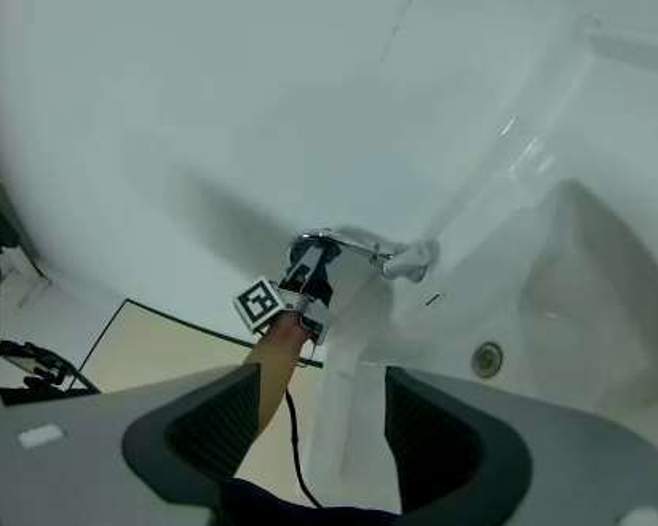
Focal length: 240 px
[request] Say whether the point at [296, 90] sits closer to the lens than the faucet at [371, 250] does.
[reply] yes
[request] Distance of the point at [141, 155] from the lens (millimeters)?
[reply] around 444 mm
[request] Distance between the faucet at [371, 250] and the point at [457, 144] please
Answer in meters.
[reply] around 0.240 m
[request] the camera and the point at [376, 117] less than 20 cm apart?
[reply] no
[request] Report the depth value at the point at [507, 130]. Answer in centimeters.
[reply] around 28.5 cm
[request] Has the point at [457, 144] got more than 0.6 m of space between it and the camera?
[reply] no
